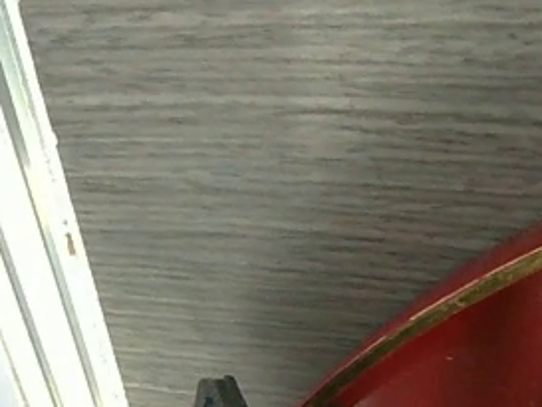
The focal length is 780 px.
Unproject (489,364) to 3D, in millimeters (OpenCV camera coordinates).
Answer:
(37, 27, 129)

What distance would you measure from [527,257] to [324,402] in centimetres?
4.0

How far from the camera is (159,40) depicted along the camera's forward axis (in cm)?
12.9

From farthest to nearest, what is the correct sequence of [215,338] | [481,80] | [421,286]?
[215,338] > [421,286] > [481,80]

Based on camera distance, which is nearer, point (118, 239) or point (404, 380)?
point (404, 380)

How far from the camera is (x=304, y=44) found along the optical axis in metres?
0.122

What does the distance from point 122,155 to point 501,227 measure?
67mm

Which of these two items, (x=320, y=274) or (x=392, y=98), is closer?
(x=392, y=98)

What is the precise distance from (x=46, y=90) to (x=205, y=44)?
3.3cm

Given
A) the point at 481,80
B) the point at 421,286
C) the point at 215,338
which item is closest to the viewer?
the point at 481,80

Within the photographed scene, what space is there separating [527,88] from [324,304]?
2.13 inches

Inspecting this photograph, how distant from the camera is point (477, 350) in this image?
129 mm

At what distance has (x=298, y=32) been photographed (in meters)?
0.122

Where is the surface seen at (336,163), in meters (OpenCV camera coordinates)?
(0.011, -0.006, 0.130)

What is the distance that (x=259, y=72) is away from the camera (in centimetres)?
12.7

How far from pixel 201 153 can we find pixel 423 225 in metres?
0.040

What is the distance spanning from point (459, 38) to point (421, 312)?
4.2 cm

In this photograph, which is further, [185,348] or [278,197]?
[185,348]

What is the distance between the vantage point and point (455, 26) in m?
0.114

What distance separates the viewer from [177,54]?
0.129m

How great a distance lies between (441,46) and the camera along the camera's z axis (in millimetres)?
116

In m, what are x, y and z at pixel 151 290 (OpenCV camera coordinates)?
(-0.024, 0.018, 0.157)

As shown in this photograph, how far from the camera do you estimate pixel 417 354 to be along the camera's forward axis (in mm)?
129
